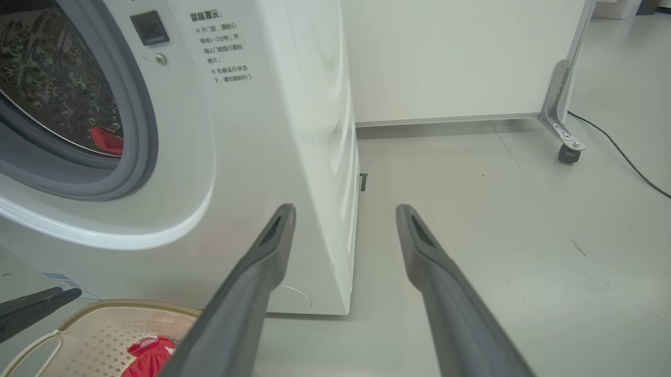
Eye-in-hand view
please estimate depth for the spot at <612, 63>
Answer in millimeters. Roughly 1090 mm
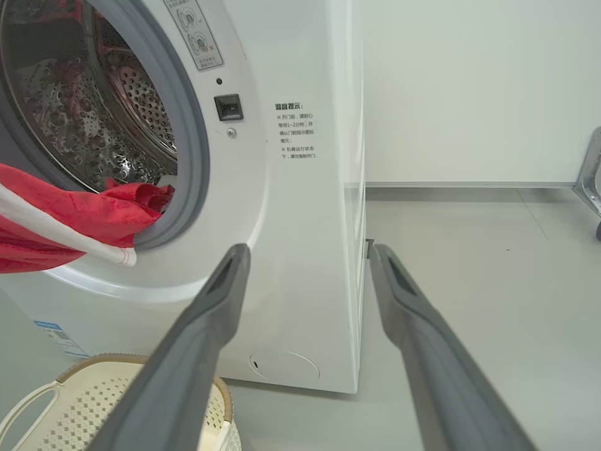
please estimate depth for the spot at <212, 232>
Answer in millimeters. Roughly 330 mm
